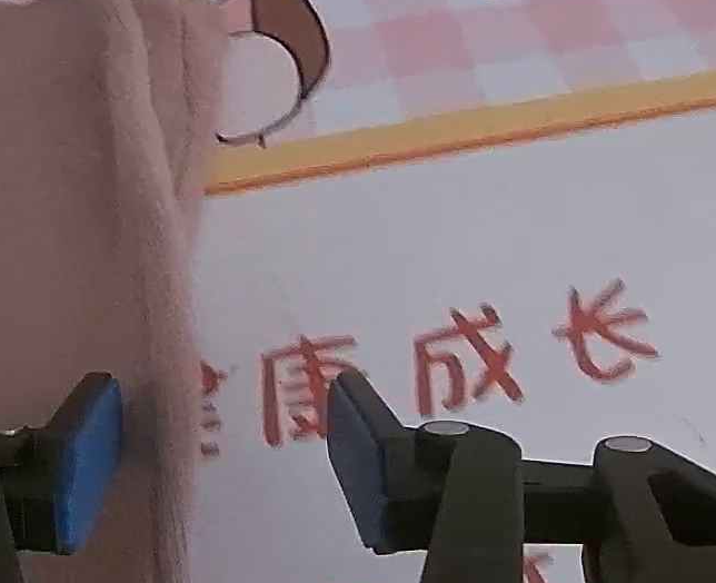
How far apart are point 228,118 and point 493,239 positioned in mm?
88

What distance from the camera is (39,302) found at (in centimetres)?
17.3

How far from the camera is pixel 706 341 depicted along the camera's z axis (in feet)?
0.67

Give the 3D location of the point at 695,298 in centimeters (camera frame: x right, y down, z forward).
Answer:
(9.0, 0.4, 20.9)

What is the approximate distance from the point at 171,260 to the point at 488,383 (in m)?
0.08

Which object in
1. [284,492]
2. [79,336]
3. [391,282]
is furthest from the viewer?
[391,282]

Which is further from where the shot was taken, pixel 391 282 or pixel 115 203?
pixel 391 282

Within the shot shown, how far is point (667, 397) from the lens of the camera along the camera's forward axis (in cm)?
19.7

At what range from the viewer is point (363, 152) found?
0.24m

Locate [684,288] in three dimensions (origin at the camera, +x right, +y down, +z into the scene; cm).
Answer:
(8.8, 0.1, 21.0)

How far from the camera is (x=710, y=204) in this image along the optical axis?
0.730 feet

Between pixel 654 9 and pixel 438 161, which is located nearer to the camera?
pixel 438 161

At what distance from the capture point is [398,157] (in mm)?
235

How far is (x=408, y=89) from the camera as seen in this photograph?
247 millimetres

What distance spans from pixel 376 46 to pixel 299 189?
0.06 meters

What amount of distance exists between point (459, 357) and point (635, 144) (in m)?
0.09

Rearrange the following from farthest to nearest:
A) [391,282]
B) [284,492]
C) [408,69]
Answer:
[408,69] > [391,282] > [284,492]

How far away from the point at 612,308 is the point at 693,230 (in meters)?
0.04

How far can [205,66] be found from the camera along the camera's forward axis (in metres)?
0.23

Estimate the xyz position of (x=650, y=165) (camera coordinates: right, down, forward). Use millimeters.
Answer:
(86, -34, 230)

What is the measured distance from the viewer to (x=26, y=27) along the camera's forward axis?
8.31 inches

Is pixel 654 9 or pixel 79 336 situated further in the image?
pixel 654 9
